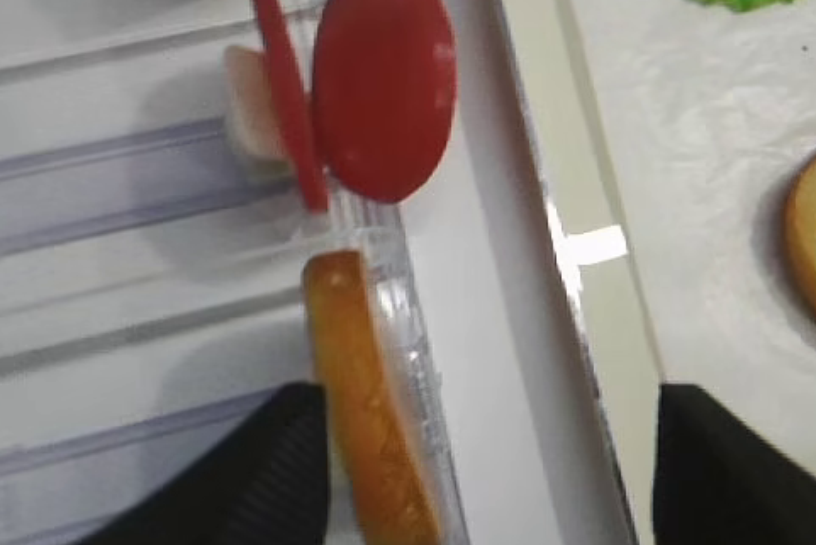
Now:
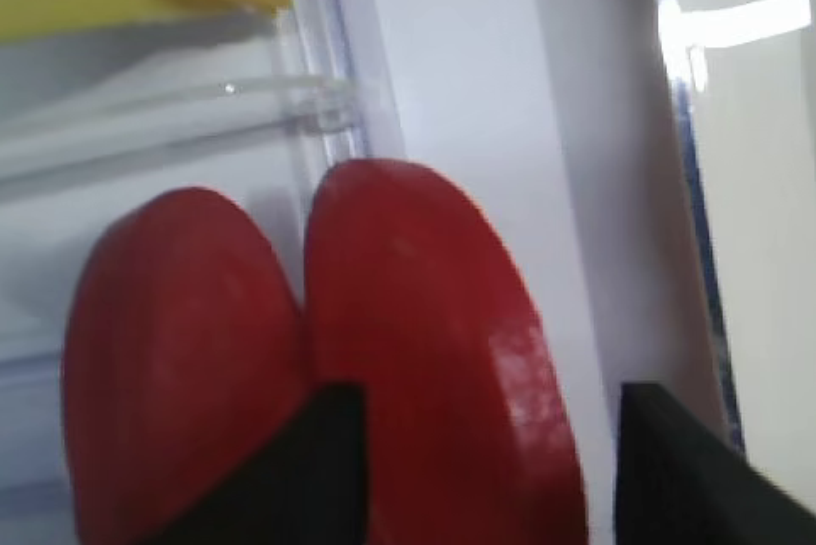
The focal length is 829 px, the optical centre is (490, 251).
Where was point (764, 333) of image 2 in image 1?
[541, 106]
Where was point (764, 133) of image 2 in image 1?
[530, 13]
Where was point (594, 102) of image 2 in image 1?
[449, 5]
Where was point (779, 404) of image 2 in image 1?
[553, 141]
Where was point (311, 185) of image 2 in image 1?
[305, 46]
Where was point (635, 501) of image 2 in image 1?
on the gripper
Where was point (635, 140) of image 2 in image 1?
[470, 21]
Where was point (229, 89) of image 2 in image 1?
out of view
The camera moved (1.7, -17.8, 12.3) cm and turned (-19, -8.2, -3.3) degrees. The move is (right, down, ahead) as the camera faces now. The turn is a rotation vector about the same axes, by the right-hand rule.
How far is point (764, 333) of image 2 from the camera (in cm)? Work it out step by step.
In image 1: (541, 106)
Lens distortion: small
Without the rotation = (541, 106) rotated by (19, 8.2, 3.3) degrees = (696, -207)
Shift in y = -207 − 333 = -540 px
Pixels from centre = -207 − 251 = -458 px
Depth = (focal length × move down − pixels from centre × move ahead) / shift = (829 × (-17.8) − (-458) × 12.3) / (-540) = (-14756.2 − (-5633.4)) / (-540) = -9122.8 / (-540) = 16.9 cm
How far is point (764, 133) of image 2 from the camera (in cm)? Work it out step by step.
In image 1: (530, 13)
Lens distortion: small
Without the rotation = (530, 13) rotated by (19, 8.2, 3.3) degrees = (695, -332)
Shift in y = -332 − 133 = -465 px
Pixels from centre = -332 − 251 = -583 px
Depth = (focal length × move down − pixels from centre × move ahead) / shift = (829 × (-17.8) − (-583) × 12.3) / (-465) = (-14756.2 − (-7170.9)) / (-465) = -7585.3 / (-465) = 16.3 cm
